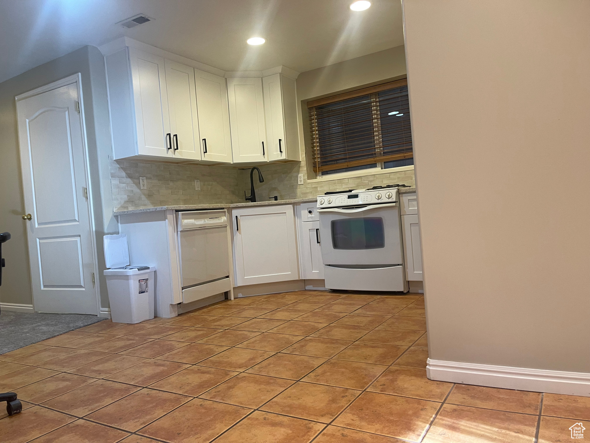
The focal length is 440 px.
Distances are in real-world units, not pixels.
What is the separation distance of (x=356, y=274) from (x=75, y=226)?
2.35 meters

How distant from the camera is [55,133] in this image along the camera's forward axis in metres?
3.73

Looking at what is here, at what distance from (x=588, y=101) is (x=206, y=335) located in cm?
225

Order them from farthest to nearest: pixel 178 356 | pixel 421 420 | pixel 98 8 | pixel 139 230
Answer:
pixel 139 230 > pixel 98 8 > pixel 178 356 > pixel 421 420

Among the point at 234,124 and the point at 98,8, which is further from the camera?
the point at 234,124

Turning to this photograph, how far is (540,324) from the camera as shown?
61.4 inches

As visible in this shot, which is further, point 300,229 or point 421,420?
point 300,229

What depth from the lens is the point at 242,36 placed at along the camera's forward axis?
3500mm

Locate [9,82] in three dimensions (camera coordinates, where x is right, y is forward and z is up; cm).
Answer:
(-261, 405, 127)

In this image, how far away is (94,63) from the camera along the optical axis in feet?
11.5

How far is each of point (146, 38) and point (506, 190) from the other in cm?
295

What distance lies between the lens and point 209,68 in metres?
4.14

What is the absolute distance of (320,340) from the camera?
7.95ft

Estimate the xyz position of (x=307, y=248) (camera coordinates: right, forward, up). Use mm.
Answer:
(116, 4004, -241)

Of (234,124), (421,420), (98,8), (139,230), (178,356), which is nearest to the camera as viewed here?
(421,420)

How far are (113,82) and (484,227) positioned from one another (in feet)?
10.1

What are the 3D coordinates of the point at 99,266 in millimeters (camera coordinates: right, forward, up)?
(-1560, 3535, -362)

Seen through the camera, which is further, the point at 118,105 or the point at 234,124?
the point at 234,124

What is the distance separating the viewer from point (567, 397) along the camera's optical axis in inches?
58.9

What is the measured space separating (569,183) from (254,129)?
3286 mm

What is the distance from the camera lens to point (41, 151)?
12.6 ft

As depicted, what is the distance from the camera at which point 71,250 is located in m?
3.69

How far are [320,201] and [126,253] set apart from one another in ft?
5.38
